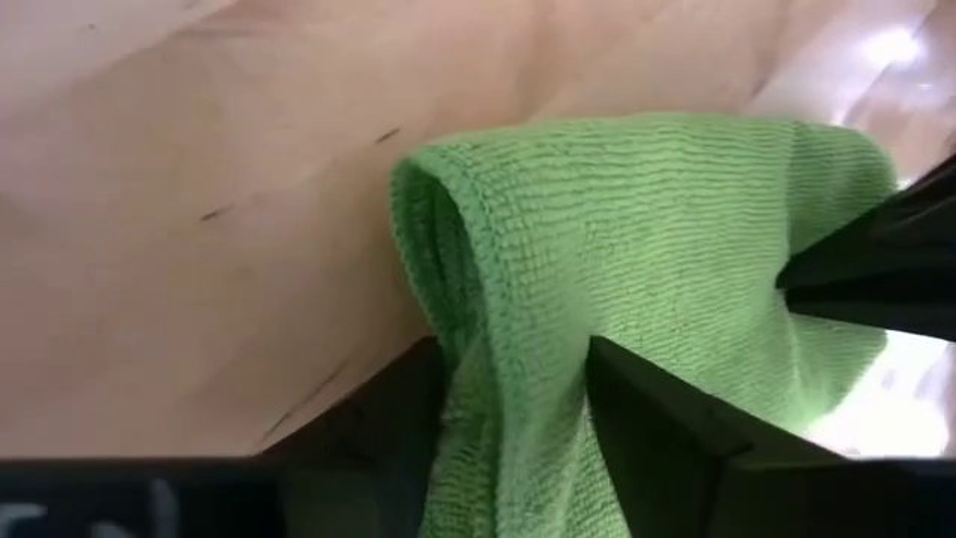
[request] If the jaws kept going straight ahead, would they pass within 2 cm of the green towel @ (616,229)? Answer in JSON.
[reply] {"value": false}
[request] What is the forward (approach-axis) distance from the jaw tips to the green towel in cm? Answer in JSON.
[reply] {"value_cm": 1.0}
